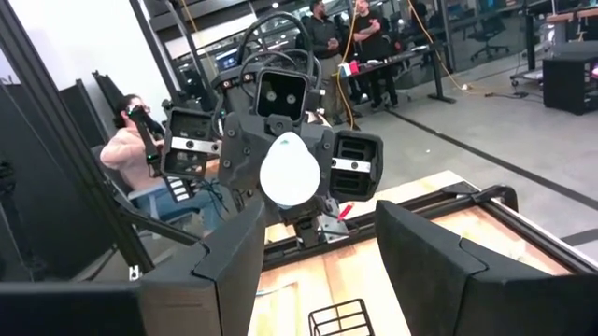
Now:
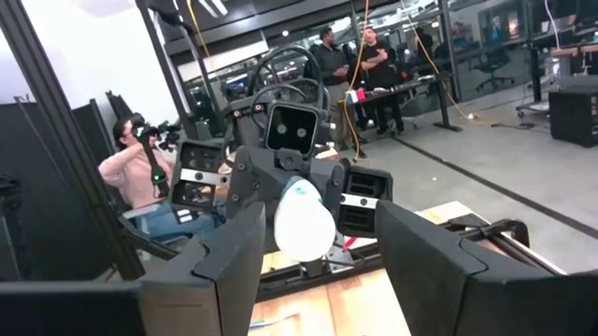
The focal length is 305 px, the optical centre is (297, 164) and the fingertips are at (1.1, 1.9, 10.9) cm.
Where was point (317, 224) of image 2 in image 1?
[306, 182]
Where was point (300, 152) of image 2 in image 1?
[290, 118]
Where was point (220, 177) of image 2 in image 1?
[211, 145]
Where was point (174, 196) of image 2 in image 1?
[166, 165]
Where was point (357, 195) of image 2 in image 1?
[348, 159]
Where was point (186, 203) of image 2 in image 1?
[179, 171]
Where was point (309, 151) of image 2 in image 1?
[300, 118]
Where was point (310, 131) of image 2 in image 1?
[300, 97]
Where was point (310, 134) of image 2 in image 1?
[300, 101]
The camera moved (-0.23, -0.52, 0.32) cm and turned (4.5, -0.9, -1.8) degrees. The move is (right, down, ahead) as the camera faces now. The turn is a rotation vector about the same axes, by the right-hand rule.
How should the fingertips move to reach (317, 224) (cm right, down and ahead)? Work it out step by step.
Match in image 1: (306, 182)
Lens distortion: small
Without the rotation = (306, 182) rotated by (-4.5, 0.9, 1.8) degrees = (310, 207)
Parallax in y = 207 - 224 = -17 px
Pixels from centre = 207 - 164 = 43 px
Depth = (focal length * move down - pixels from centre * move ahead) / parallax = (305 * (-0.52) - 43 * 0.32) / (-17) = (-158.6 - 13.76) / (-17) = -172.36 / (-17) = 10.1 cm
Right of the camera = (x - centre x) * depth / focal length = (317 - 297) * 10.1 / 305 = 0.7 cm
Down from the camera = (y - centre y) * depth / focal length = (224 - 164) * 10.1 / 305 = 2.0 cm
Offset = (right, down, depth) - fingertips = (0.7, 2.0, 10.1) - (1.1, 1.9, 10.9) = (-0.4, 0.1, -0.8) cm
If I closed now, would that point be between the fingertips? yes
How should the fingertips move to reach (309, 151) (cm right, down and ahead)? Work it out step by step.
Match in image 1: (300, 118)
Lens distortion: small
Without the rotation = (300, 118) rotated by (-4.5, 0.9, 1.8) degrees = (306, 142)
Parallax in y = 142 - 151 = -9 px, too small to triangulate
Depth by eye ≈ 28.1 cm
Right of the camera = (x - centre x) * depth / focal length = (309 - 297) * 28.1 / 305 = 1.1 cm
Down from the camera = (y - centre y) * depth / focal length = (151 - 164) * 28.1 / 305 = -1.2 cm
Offset = (right, down, depth) - fingertips = (1.1, -1.2, 28.1) - (1.1, 1.9, 10.9) = (0.0, -3.1, 17.2) cm
If I closed now, would that point be between the fingertips? no
